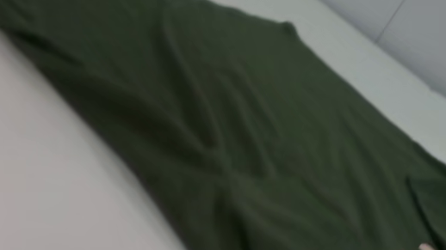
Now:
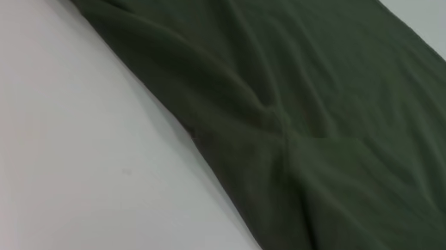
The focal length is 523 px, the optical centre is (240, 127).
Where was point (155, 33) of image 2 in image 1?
[105, 85]
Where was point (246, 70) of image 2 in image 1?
[193, 119]
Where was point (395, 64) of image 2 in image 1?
[335, 116]
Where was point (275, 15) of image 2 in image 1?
[222, 71]
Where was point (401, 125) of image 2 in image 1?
[338, 170]
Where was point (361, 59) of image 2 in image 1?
[303, 111]
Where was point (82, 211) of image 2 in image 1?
[28, 243]
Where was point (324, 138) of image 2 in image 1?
[264, 180]
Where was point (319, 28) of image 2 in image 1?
[264, 84]
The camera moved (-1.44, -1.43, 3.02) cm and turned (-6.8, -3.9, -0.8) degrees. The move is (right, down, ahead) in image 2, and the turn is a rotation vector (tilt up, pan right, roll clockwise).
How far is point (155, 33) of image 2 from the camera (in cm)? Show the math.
Same point in image 1: (105, 85)
Lens distortion: small
Corrected for the turn = (105, 85) rotated by (6.8, 3.9, 0.8) degrees = (142, 21)
Shift in x = 142 - 155 = -13 px
Pixels from centre = 142 - 240 = -98 px
Depth = (focal length * move right - pixels from centre * move ahead) / shift = (523 * (-1.44) - (-98) * 3.02) / (-13) = (-753.12 - (-295.96)) / (-13) = -457.16 / (-13) = 35.2 cm
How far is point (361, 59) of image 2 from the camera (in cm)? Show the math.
Same point in image 1: (303, 111)
Lens distortion: small
Corrected for the turn = (303, 111) rotated by (6.8, 3.9, 0.8) degrees = (341, 49)
Shift in x = 341 - 361 = -20 px
Pixels from centre = 341 - 240 = 101 px
Depth = (focal length * move right - pixels from centre * move ahead) / shift = (523 * (-1.44) - 101 * 3.02) / (-20) = (-753.12 - 305.02) / (-20) = -1058.14 / (-20) = 52.9 cm
